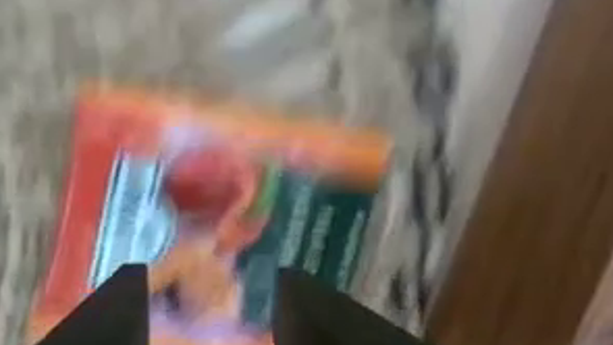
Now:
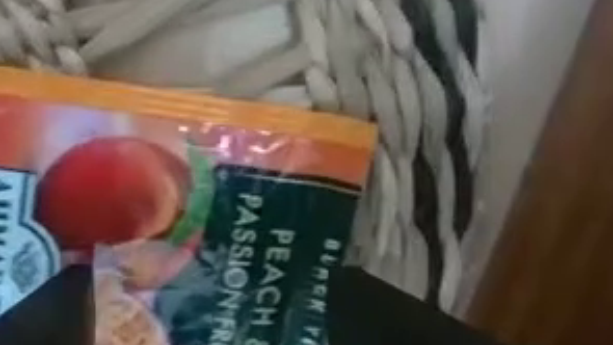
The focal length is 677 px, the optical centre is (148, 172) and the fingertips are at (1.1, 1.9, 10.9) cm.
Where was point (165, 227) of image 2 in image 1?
[245, 208]
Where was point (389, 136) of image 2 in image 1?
[397, 151]
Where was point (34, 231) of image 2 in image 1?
[157, 207]
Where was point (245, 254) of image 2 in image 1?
[299, 228]
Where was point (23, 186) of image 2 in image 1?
[154, 176]
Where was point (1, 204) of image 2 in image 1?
[137, 188]
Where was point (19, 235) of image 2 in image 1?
[146, 211]
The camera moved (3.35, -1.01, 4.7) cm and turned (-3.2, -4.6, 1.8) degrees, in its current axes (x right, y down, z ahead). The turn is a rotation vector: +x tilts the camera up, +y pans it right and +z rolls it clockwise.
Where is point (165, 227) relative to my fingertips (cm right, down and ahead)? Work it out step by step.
Same point in image 1: (245, 208)
Lens distortion: small
Without the rotation = (245, 208) rotated by (3.2, 4.6, -1.8) degrees = (302, 166)
Parallax in x = 302 − 165 = 137 px
Pixels from centre = 302 − 148 = 154 px
Depth = (focal length × move right − pixels from centre × move ahead) ÷ parallax = (677 × 3.35 − 154 × 4.7) ÷ 137 = (2267.95 − 723.8) ÷ 137 = 1544.15 ÷ 137 = 11.3 cm
Right of the camera = (x − centre x) × depth ÷ focal length = (165 − 148) × 11.3 ÷ 677 = 0.3 cm
Down from the camera = (y − centre y) × depth ÷ focal length = (227 − 172) × 11.3 ÷ 677 = 0.9 cm
From the fingertips = (right, down, depth) − fingertips = (0.3, 0.9, 11.3) − (1.1, 1.9, 10.9) = (-0.8, -1.0, 0.4) cm
Between the fingers? maybe
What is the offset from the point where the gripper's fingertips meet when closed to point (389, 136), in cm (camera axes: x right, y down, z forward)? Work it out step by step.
Same point in image 1: (397, 151)
Lens distortion: small
Without the rotation = (397, 151) rotated by (3.2, 4.6, -1.8) degrees = (460, 103)
Parallax in x = 460 − 389 = 71 px
Pixels from centre = 460 − 148 = 312 px
Depth = (focal length × move right − pixels from centre × move ahead) ÷ parallax = (677 × 3.35 − 312 × 4.7) ÷ 71 = (2267.95 − 1466.4) ÷ 71 = 801.55 ÷ 71 = 11.3 cm
Right of the camera = (x − centre x) × depth ÷ focal length = (389 − 148) × 11.3 ÷ 677 = 4.0 cm
Down from the camera = (y − centre y) × depth ÷ focal length = (136 − 172) × 11.3 ÷ 677 = -0.6 cm
From the fingertips = (right, down, depth) − fingertips = (4.0, -0.6, 11.3) − (1.1, 1.9, 10.9) = (2.9, -2.5, 0.4) cm
Between the fingers? no
